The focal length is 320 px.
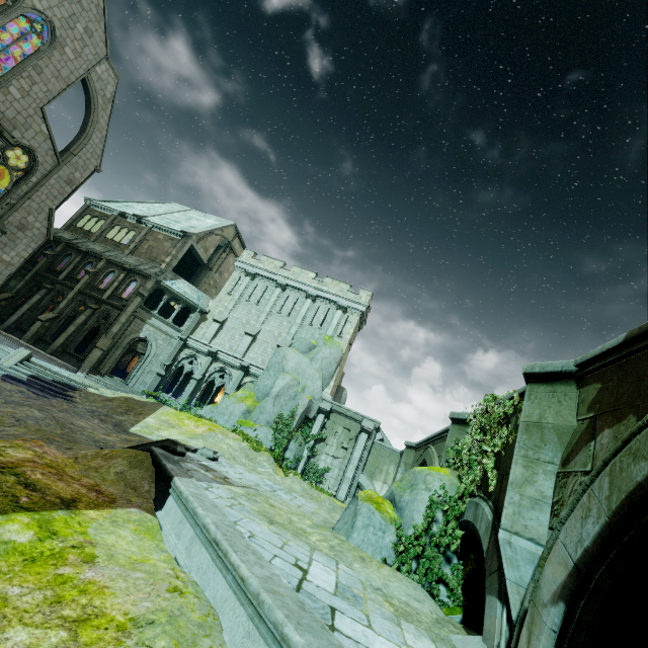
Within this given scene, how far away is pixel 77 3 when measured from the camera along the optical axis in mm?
20938

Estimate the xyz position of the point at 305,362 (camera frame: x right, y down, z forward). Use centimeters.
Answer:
(-150, 312, 2591)

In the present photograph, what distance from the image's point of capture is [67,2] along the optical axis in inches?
805

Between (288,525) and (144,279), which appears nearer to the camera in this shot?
(288,525)

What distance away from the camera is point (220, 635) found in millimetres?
4062

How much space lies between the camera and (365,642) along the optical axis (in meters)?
3.96

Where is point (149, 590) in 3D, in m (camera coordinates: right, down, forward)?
(-2.33, 3.56, 4.32)

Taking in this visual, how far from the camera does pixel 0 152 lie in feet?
66.5

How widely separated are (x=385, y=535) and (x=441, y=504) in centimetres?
167

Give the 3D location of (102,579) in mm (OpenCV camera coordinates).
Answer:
(-2982, 3446, 4367)

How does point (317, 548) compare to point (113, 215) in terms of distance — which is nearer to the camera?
point (317, 548)

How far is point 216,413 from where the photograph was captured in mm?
24297

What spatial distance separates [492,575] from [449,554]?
96.7 inches

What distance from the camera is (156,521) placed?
6.83 meters

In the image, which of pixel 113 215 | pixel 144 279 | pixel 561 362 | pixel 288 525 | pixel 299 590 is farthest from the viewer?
pixel 113 215

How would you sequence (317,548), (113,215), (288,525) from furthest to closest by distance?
1. (113,215)
2. (288,525)
3. (317,548)

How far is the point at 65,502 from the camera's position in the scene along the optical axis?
19.6 feet

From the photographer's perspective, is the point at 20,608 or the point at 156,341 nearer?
the point at 20,608

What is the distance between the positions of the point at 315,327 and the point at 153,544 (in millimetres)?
23682

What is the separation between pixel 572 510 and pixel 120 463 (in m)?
9.81

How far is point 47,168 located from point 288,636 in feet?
99.6

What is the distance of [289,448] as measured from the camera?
899 inches

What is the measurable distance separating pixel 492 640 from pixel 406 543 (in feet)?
10.2
